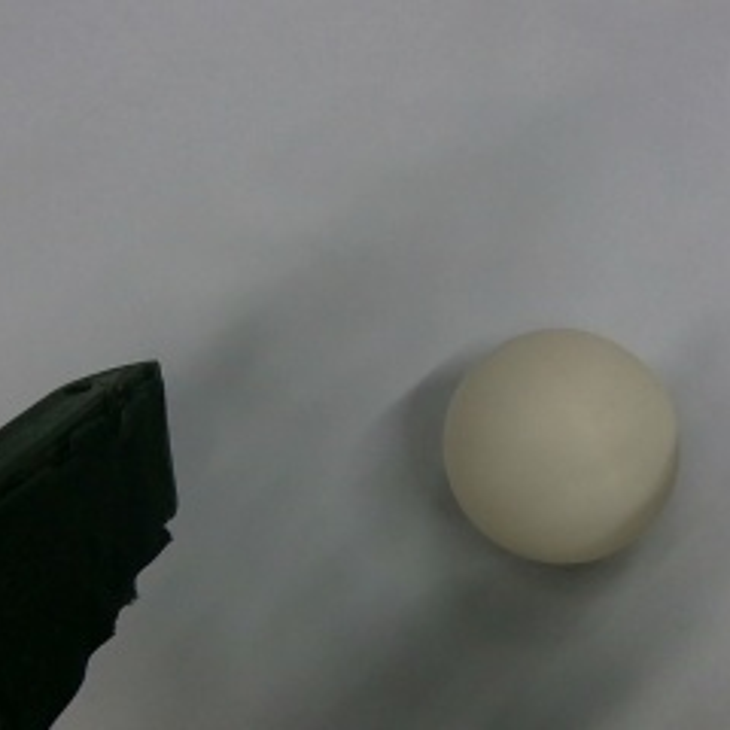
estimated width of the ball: 0.038 metres
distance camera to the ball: 0.099 metres
